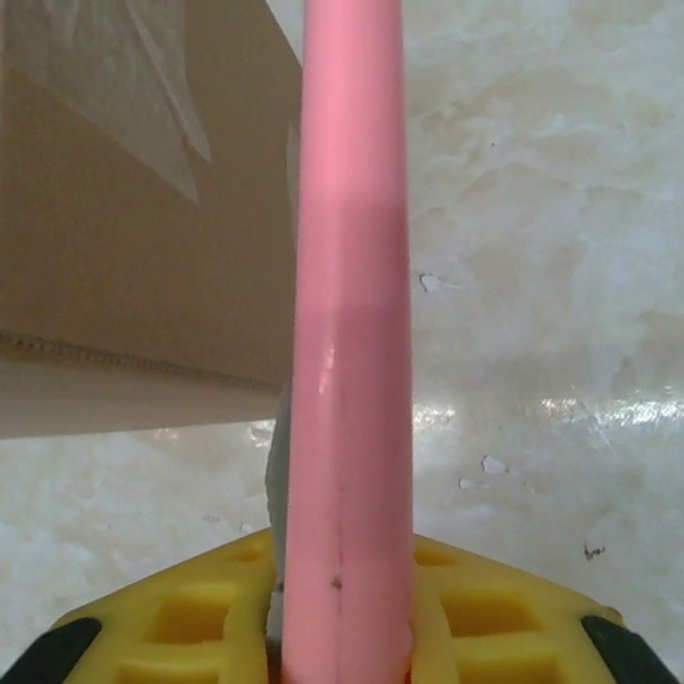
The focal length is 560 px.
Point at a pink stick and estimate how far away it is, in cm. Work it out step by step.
Location: (348, 634)
Opposite edges: (295, 341), (409, 343)
Size in pixels = √((409 − 295)² + (343 − 341)²) = 114 px
Physical size ≈ 1.2 cm
Distance from the camera = focal length × physical size ÷ size in pixels = 560 × 1.2 ÷ 114 = 5.9 cm
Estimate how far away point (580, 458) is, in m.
0.198
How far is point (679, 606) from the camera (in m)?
0.184
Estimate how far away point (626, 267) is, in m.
0.201
